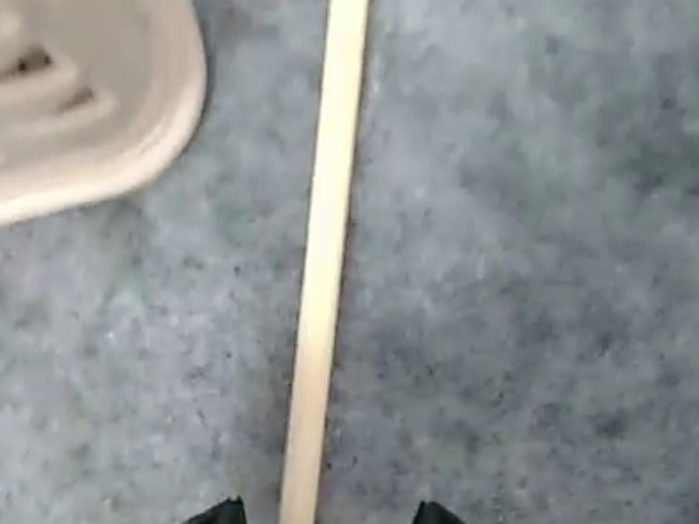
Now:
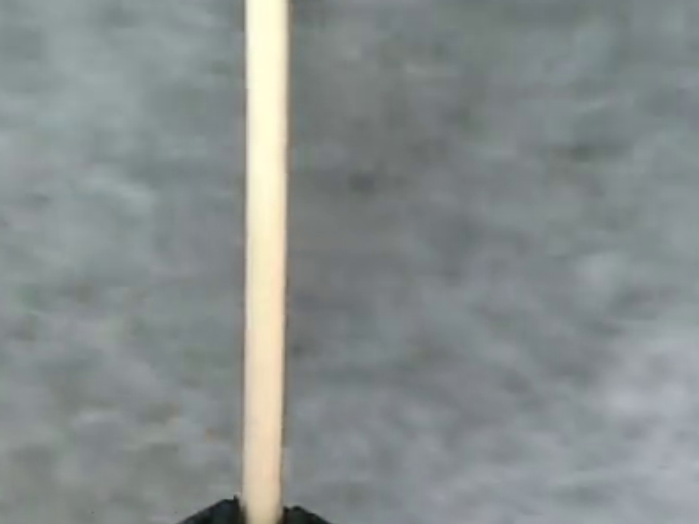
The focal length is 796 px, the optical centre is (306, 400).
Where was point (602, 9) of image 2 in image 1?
out of view
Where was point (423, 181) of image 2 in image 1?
out of view
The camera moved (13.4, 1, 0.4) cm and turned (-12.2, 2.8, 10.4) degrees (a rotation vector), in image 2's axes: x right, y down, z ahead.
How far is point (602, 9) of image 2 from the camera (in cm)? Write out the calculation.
In image 1: out of view, so can't triangulate
Depth: about 12.4 cm
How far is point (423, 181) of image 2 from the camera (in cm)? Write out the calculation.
In image 1: out of view, so can't triangulate
Depth: about 13.3 cm
